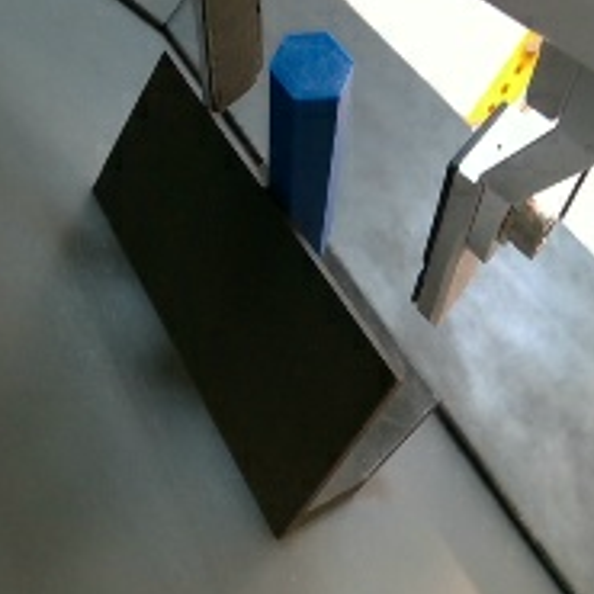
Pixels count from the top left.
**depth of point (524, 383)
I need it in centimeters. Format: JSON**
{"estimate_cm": 36.3}

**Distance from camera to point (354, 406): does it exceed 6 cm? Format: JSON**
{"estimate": true}

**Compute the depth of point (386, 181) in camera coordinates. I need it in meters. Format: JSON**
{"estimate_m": 0.434}

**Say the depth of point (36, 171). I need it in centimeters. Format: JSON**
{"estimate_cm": 16.7}

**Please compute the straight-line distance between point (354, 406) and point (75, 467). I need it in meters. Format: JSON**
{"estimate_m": 0.068}

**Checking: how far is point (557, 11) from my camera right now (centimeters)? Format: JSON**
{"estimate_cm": 6.4}

